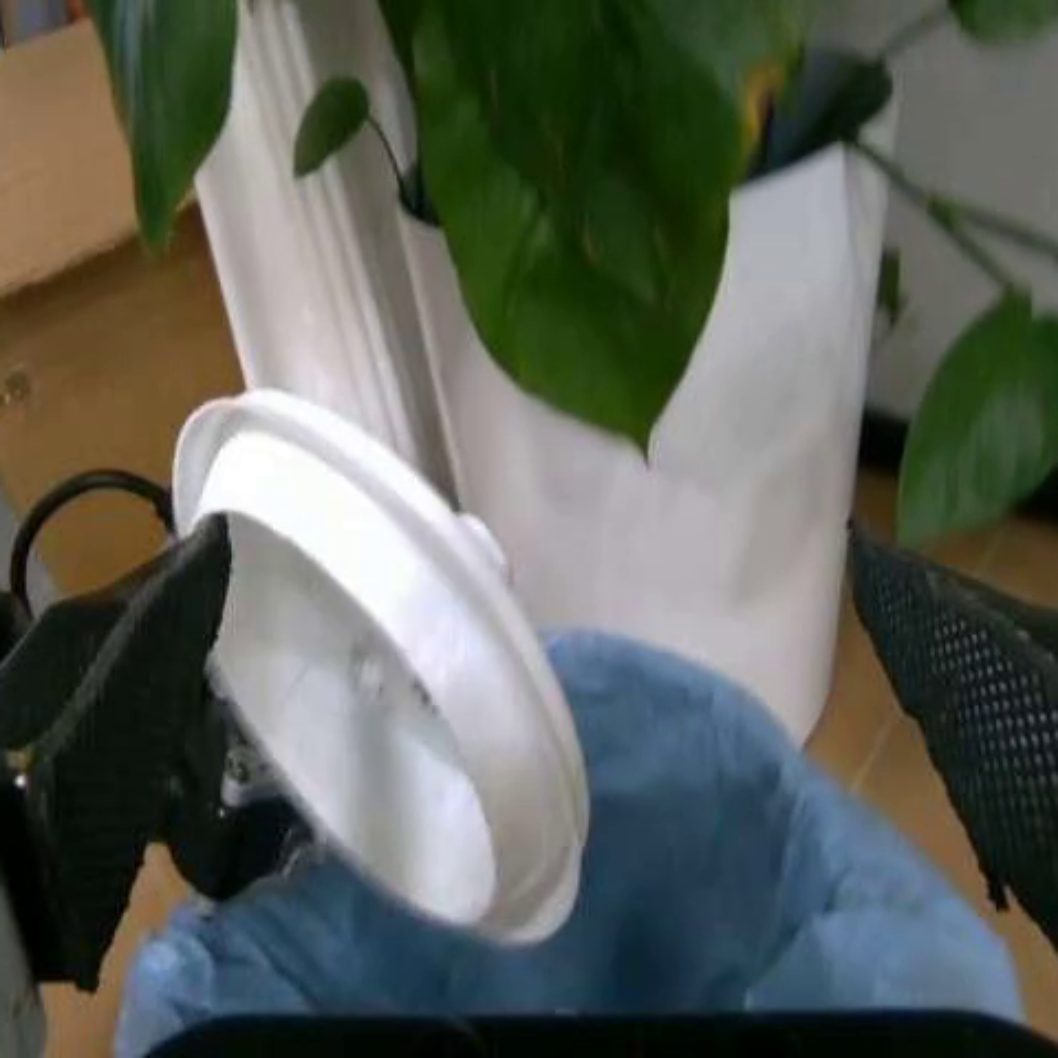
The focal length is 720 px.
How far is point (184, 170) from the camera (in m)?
0.330
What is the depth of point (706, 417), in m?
0.475
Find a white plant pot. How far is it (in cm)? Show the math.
Pixel: (699, 549)
Edge pixels: (461, 502), (857, 437)
Size in pixels = sqrt((857 - 461)**2 + (502 - 437)**2) = 401 px
Actual size ~ 31.7 cm
Depth = focal length * actual size / size in pixels = 720 * 31.7 / 401 = 56.9 cm
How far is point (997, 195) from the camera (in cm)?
71.2
